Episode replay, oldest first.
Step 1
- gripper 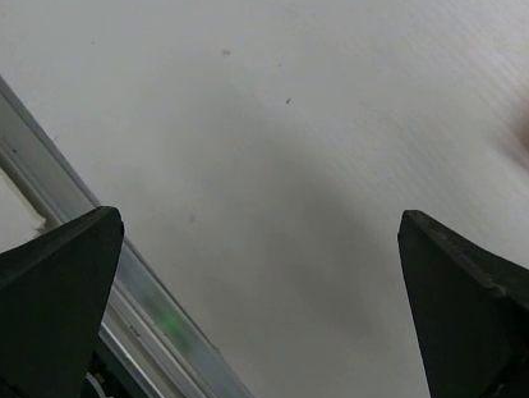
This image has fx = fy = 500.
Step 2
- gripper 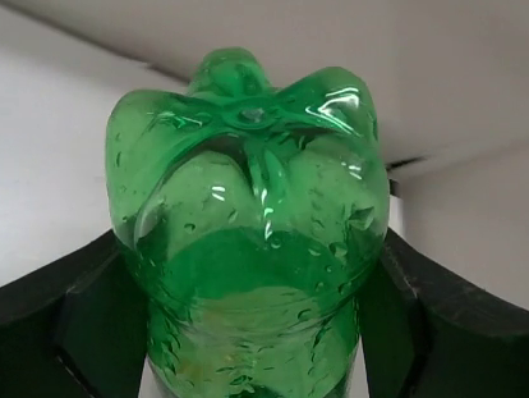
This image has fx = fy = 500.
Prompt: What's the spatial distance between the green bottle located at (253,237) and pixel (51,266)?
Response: Roughly 41 mm.

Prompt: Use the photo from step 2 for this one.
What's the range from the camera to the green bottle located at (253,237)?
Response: Roughly 93 mm.

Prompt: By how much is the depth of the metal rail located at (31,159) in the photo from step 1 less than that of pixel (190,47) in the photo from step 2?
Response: 261 mm.

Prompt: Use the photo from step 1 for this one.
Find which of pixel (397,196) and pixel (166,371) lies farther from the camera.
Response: Pixel (166,371).

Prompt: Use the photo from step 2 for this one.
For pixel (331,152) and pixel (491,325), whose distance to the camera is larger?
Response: Pixel (331,152).

